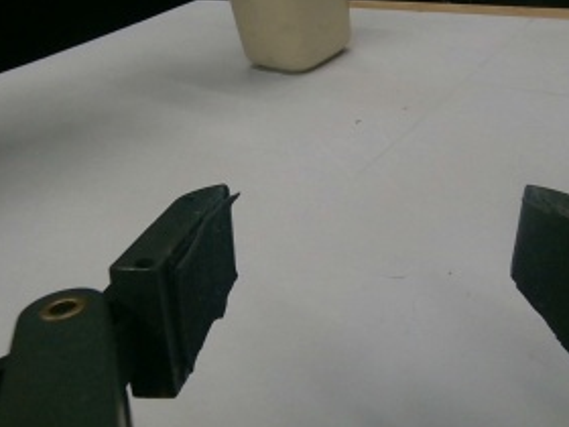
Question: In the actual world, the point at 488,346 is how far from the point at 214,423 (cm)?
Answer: 9.5 centimetres.

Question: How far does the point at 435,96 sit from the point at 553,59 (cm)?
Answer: 10.0 centimetres.

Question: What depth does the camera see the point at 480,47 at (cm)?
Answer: 34.3 centimetres.

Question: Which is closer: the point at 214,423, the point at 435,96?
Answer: The point at 214,423.

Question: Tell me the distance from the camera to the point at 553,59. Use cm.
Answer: 30.1 centimetres.

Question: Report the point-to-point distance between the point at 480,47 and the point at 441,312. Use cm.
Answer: 27.2 centimetres.

